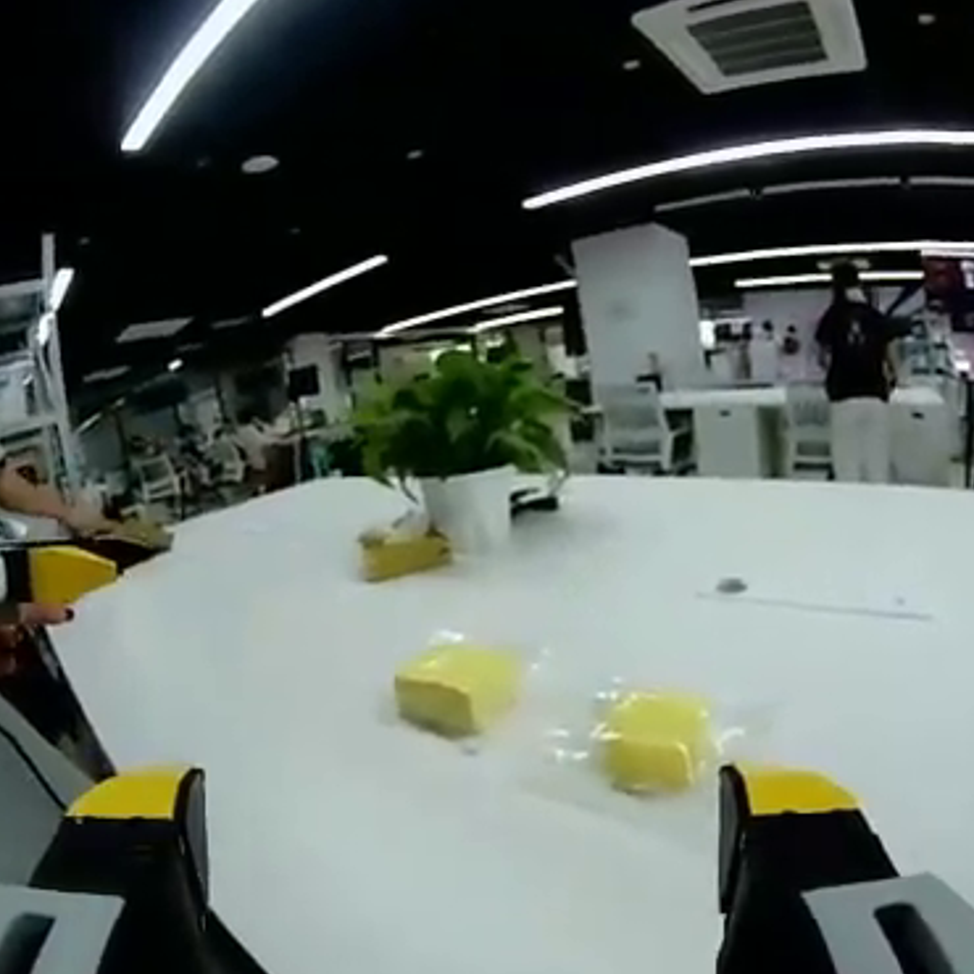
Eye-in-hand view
If the photo were rotated 180 degrees, which side of the rounder block seen at (659, 741) would the squarer block seen at (459, 685) be on, right or left? right
If a sideways scanning beam hits the squarer block seen at (459, 685) after the rounder block seen at (659, 741), is it travelling toward the left or right? left
